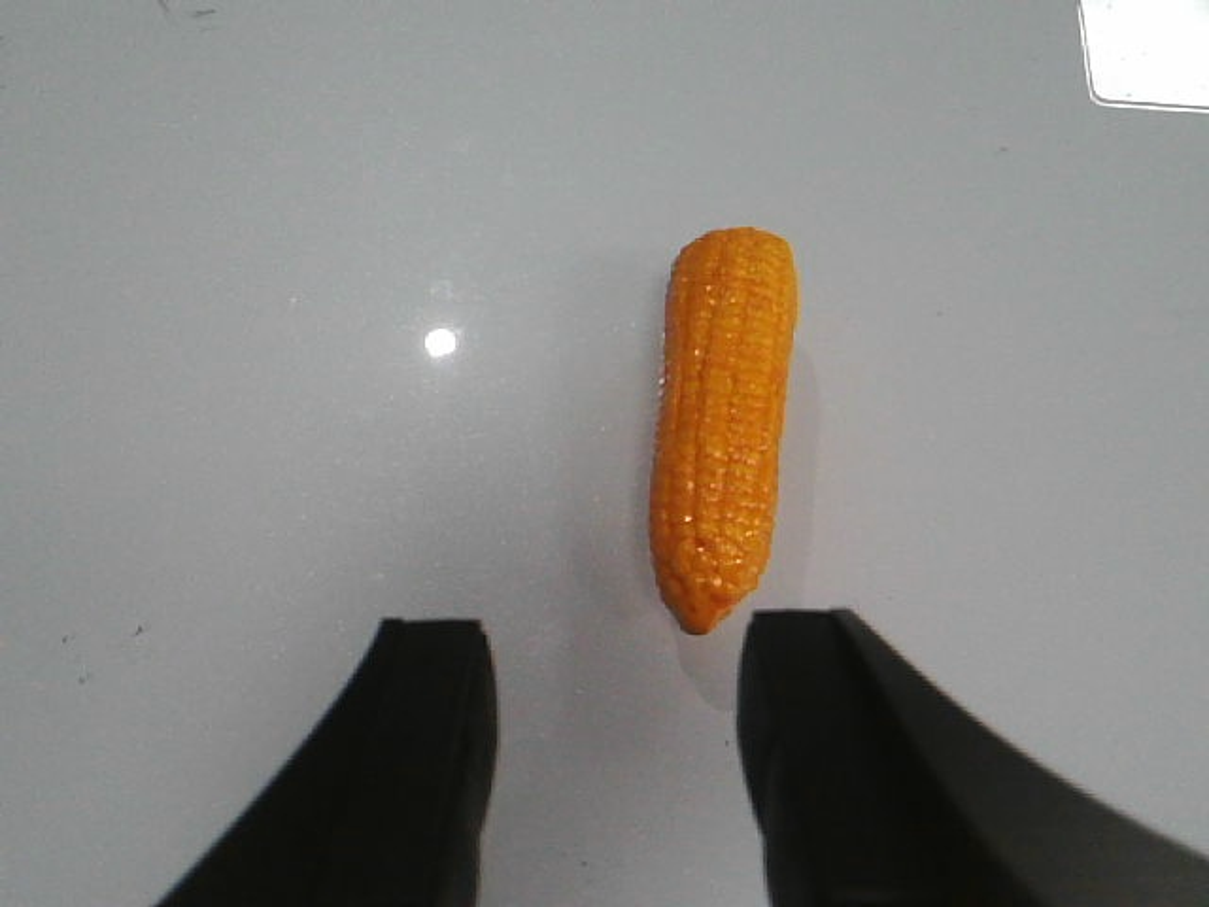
What would you say the width of the corn is in cm? Answer in JSON.
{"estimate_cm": 3.7}
Quick one: depth of the corn in cm? Answer in JSON.
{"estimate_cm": 29.8}
